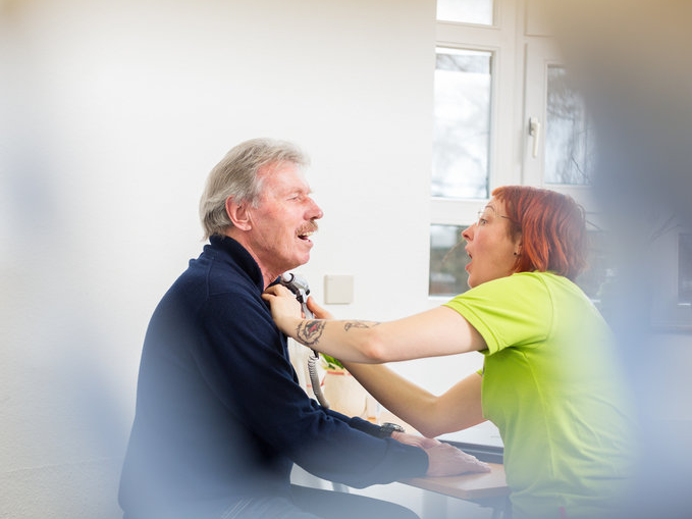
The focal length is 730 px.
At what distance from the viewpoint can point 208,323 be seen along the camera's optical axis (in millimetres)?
1291

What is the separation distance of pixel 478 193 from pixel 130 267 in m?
1.47

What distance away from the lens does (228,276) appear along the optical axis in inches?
54.1

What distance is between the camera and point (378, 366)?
163cm

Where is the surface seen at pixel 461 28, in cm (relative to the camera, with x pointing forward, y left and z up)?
(260, -41, 82)

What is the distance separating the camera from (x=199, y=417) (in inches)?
54.6

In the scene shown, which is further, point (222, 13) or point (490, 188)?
point (490, 188)

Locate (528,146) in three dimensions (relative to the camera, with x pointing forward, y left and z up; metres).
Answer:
(2.71, -0.67, 0.42)

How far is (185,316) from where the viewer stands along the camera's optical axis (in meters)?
1.33

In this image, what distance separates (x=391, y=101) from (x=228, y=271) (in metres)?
0.94

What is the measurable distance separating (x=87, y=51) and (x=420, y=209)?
76.7 inches

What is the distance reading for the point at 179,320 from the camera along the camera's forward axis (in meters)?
1.33

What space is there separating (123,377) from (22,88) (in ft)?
0.32

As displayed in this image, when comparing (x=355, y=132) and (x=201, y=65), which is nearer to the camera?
(x=201, y=65)

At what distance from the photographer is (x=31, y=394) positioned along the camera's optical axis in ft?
4.95

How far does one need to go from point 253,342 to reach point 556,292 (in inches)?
20.5

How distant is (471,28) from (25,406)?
192cm

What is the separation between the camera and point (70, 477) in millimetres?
1462

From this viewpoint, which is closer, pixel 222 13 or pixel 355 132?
pixel 222 13

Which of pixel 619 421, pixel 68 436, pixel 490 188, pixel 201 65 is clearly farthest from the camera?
pixel 490 188

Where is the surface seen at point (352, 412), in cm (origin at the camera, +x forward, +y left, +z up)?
(198, -2, -41)

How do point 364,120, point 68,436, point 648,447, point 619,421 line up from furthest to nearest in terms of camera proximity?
point 364,120 > point 68,436 > point 619,421 > point 648,447

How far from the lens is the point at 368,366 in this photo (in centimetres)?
161
